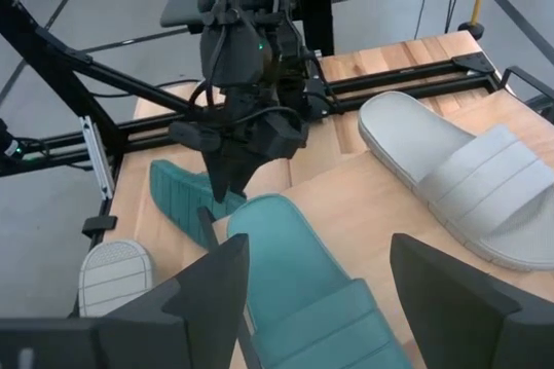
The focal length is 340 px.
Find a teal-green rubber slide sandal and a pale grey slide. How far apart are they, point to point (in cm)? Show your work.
Teal-green rubber slide sandal: at (318, 319), depth ≈ 24.1 cm
Pale grey slide: at (479, 178), depth ≈ 29.4 cm
Offset across the image ≈ 18.0 cm
Depth offset = 29.4 − 24.1 = 5.3 cm
Total distance = √(offset across the image² + depth offset²) = √(18.0² + 5.3²) = 18.8 cm
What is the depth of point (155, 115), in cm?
69.9
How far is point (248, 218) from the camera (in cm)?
33.7
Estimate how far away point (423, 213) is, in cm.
34.5
